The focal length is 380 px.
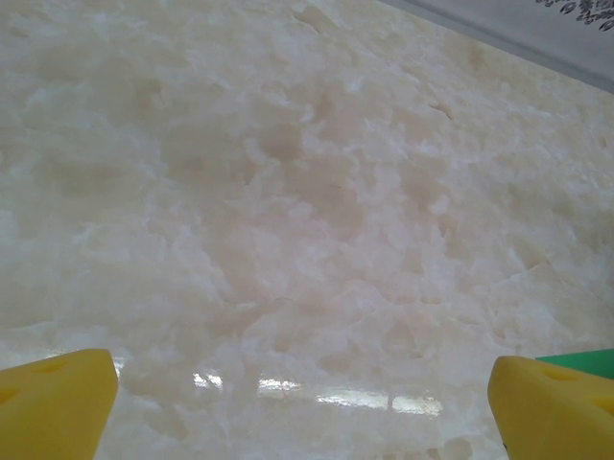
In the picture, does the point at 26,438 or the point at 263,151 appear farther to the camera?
the point at 263,151

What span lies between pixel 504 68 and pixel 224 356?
42.7cm

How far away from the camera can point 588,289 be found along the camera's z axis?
37.0 cm

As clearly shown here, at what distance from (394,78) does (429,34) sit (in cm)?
8.4

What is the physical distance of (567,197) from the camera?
1.304ft

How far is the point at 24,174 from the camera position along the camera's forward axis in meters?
0.245

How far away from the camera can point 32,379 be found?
73 mm

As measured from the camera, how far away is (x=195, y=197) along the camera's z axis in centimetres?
27.5

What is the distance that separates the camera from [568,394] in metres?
0.069

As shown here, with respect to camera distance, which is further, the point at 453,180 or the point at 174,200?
the point at 453,180

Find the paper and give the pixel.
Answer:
(586, 358)

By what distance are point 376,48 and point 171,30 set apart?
194mm

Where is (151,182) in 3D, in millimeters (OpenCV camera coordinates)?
(-107, -36, 269)

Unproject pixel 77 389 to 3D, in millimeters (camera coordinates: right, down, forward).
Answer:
(-47, 33, 79)

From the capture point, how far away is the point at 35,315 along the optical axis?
226 millimetres

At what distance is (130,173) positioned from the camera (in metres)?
0.266

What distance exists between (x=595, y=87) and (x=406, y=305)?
1.341ft

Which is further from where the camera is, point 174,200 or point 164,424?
point 174,200
